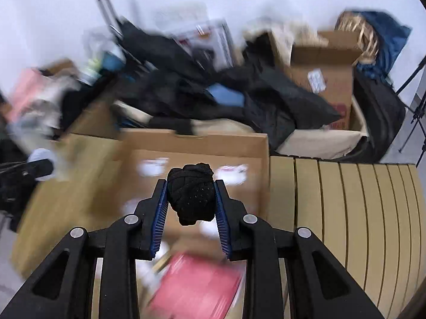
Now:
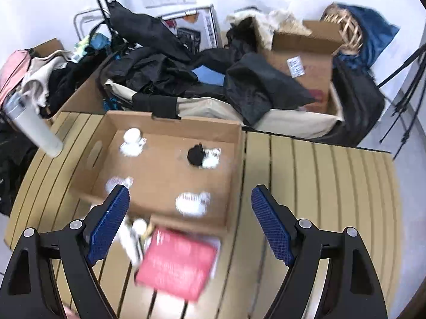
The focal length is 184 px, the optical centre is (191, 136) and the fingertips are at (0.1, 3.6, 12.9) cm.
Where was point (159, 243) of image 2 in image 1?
[179, 269]
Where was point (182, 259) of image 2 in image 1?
[203, 286]
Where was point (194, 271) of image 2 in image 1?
[216, 299]
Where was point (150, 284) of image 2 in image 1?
[167, 310]
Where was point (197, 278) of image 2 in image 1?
[219, 305]
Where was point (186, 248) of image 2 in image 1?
[207, 277]
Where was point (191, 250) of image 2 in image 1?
[213, 279]
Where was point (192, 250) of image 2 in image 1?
[214, 279]
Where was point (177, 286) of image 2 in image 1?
[197, 312]
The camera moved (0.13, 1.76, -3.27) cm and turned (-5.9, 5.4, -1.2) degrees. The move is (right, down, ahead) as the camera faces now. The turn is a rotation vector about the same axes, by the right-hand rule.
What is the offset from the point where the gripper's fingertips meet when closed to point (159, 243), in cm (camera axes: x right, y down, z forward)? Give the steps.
In image 1: (179, 269)
Lens distortion: too large to triangulate
Depth by eye ≈ 24.4 cm
Right of the camera ≈ -4.8 cm
Down from the camera ≈ 16.3 cm
Offset = (right, down, depth) - fingertips = (-4.8, 16.3, 24.4) - (0.1, 3.6, 12.9) = (-4.9, 12.7, 11.5) cm
Would closing now pinch that exact spot? no
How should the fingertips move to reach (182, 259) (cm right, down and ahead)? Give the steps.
In image 1: (203, 286)
Lens distortion: too large to triangulate
Depth by eye ≈ 22.9 cm
Right of the camera ≈ -1.2 cm
Down from the camera ≈ 18.3 cm
Offset = (right, down, depth) - fingertips = (-1.2, 18.3, 22.9) - (0.1, 3.6, 12.9) = (-1.3, 14.7, 10.0) cm
Would closing now pinch that exact spot? no
